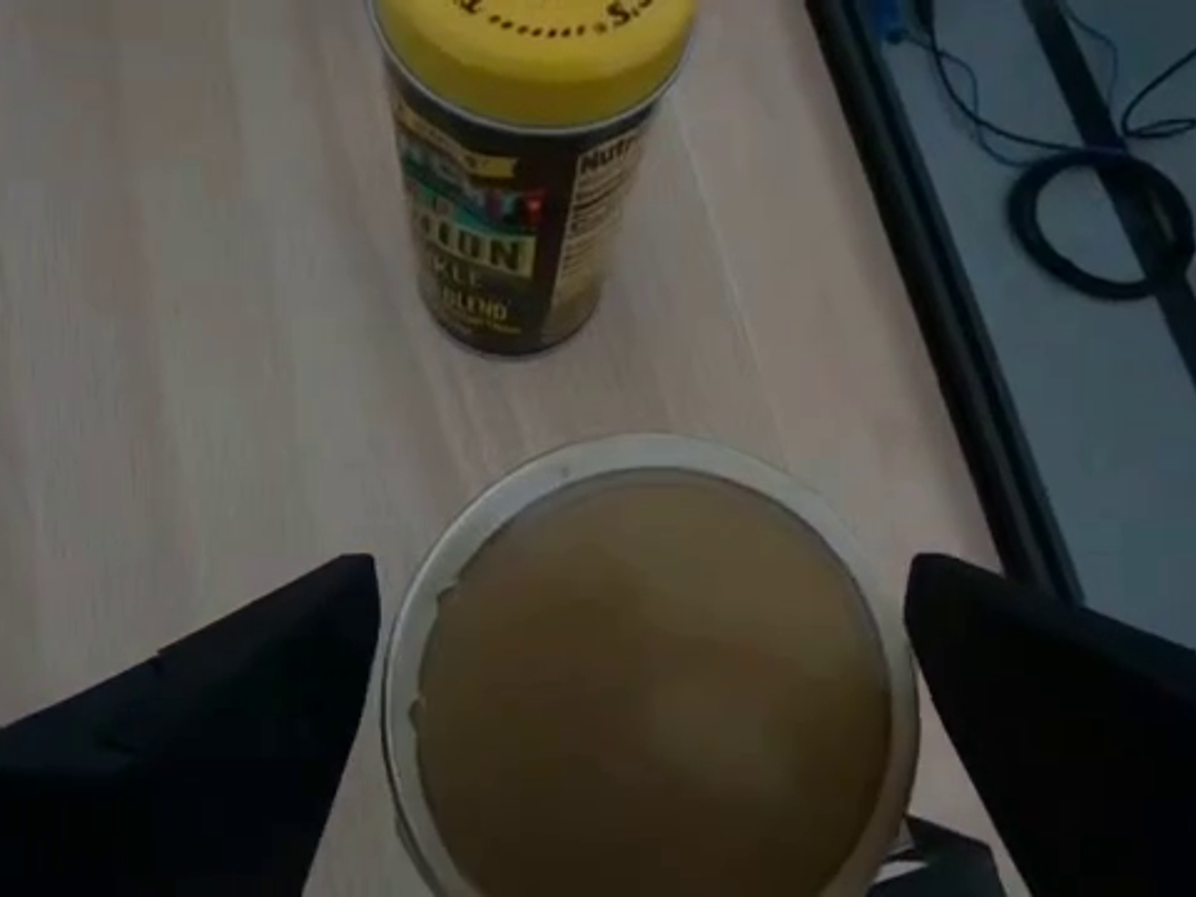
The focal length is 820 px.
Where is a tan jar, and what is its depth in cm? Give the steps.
Location: (649, 671)
Opposite edges: (384, 665), (910, 665)
Span in pixels = 910 - 384 = 526 px
True span ~ 6.2 cm
Depth = focal length * true span / span in pixels = 820 * 6.2 / 526 = 9.7 cm
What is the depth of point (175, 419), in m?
0.20
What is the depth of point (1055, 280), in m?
1.29
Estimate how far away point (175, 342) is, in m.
0.21
